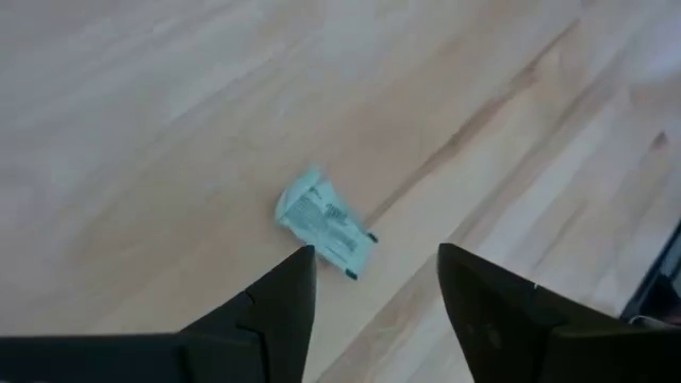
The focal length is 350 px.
In camera coordinates, the packet has a depth of 17.6 cm.
With the gripper as reference, the packet sits to the left.
